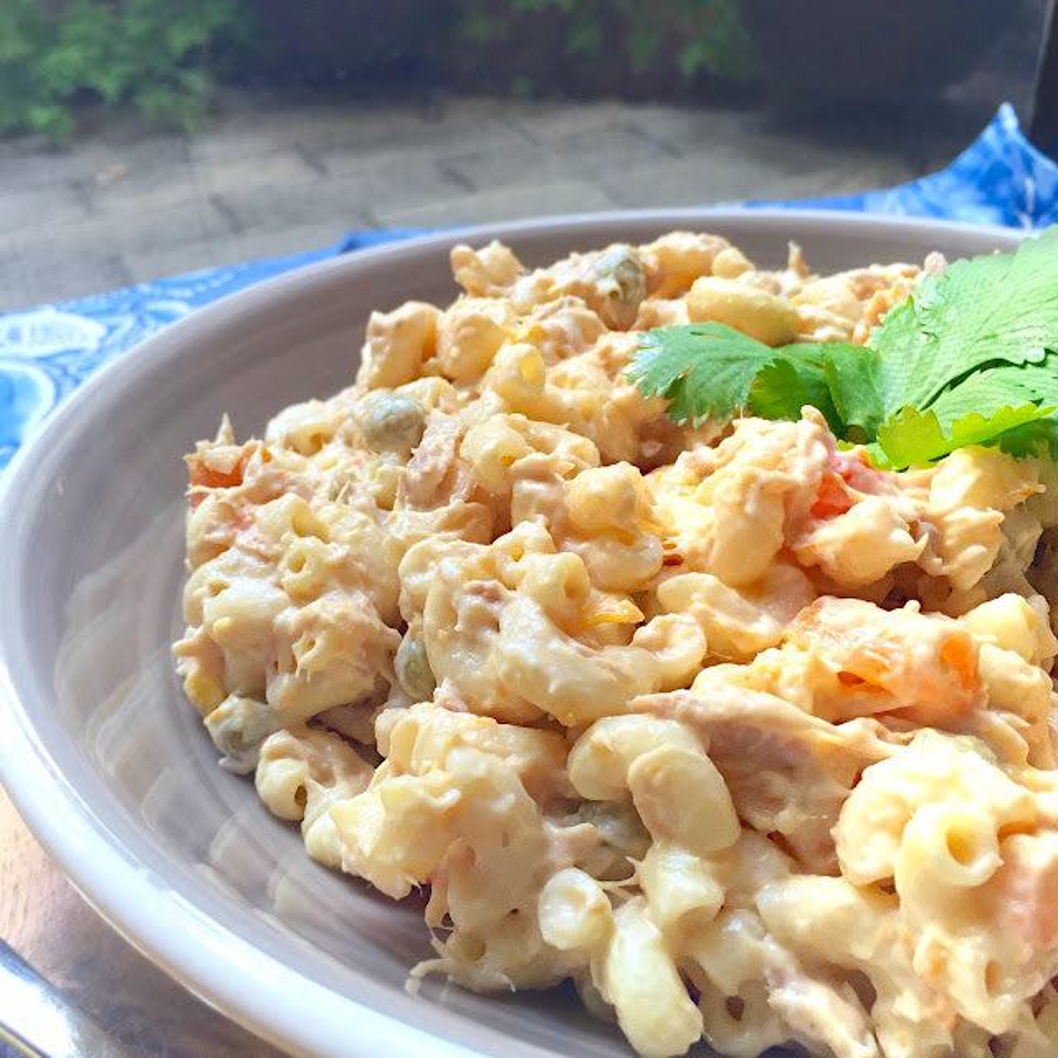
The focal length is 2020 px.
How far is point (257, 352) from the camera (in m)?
0.330
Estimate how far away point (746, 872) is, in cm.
22.3
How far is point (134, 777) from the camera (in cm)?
25.0
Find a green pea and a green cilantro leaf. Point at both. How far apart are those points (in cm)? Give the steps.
Green pea: at (414, 670), depth ~ 25.0 cm
Green cilantro leaf: at (934, 438), depth ~ 25.3 cm
Difference across the image ~ 7.1 cm
Depth difference = 25.3 - 25.0 = 0.3 cm
Straight-line distance = sqrt(difference across the image**2 + depth difference**2) = sqrt(7.1**2 + 0.3**2) = 7.1 cm
